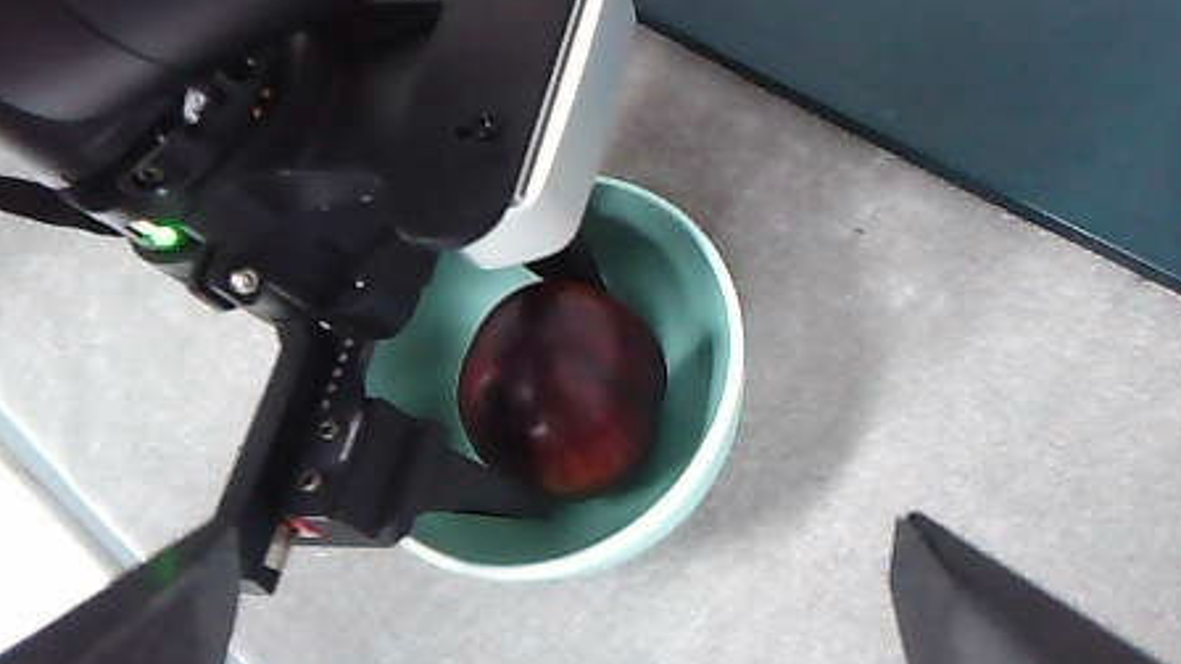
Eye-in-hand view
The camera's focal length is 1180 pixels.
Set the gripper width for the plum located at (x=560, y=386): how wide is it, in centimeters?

5.7 centimeters wide.

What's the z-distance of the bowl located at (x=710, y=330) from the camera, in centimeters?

I'd estimate 32.8 centimeters.

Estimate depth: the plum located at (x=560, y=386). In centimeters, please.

The plum located at (x=560, y=386) sits about 31.2 centimeters away.

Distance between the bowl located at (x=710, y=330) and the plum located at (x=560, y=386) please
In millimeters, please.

That's roughly 46 millimeters.

